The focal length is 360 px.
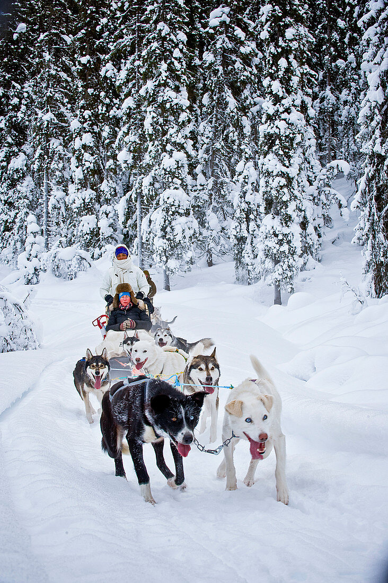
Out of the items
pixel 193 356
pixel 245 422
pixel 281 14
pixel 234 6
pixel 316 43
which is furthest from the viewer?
pixel 316 43

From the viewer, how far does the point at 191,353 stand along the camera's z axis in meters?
4.77

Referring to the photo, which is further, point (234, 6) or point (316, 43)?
point (316, 43)

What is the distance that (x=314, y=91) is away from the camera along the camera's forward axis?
23.0 metres

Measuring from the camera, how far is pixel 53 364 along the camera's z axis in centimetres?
696

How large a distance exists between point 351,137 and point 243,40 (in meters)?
10.2

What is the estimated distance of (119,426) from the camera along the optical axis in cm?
275

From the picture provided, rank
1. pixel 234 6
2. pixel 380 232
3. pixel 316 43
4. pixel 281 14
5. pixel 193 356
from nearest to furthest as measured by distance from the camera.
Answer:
1. pixel 193 356
2. pixel 380 232
3. pixel 281 14
4. pixel 234 6
5. pixel 316 43

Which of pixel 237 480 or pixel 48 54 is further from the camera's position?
pixel 48 54

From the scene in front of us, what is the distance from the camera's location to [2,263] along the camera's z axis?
3011cm

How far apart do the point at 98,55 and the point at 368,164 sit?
18585 mm

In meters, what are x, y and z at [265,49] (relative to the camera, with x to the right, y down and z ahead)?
(3.03, -10.21, 15.38)

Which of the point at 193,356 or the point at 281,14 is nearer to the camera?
the point at 193,356

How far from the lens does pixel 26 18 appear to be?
22328mm

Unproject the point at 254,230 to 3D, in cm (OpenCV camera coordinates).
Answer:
(301, -303, 1822)

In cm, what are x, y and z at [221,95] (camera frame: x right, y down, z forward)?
(145, -1021, 1902)

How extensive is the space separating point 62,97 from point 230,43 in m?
11.5

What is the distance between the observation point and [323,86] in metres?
24.2

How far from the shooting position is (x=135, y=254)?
67.6ft

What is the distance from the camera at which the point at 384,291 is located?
423 inches

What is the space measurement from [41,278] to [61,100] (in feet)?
37.7

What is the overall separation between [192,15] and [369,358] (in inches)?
856

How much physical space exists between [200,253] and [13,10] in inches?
612
